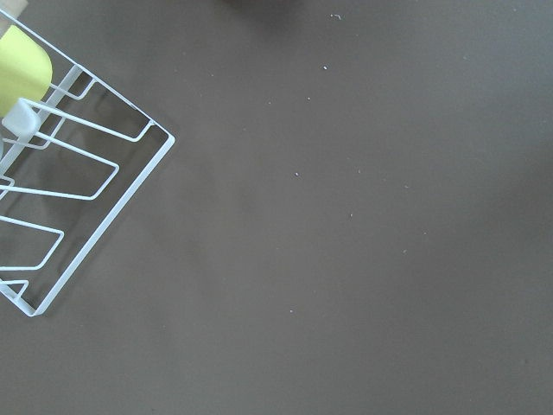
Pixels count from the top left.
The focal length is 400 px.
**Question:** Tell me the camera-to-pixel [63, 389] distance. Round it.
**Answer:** 40 centimetres

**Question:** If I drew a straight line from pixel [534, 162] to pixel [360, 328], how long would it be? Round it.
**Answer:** 22 centimetres

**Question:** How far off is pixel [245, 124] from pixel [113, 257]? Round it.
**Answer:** 19 centimetres

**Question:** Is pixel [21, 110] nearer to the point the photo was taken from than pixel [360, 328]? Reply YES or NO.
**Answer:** YES

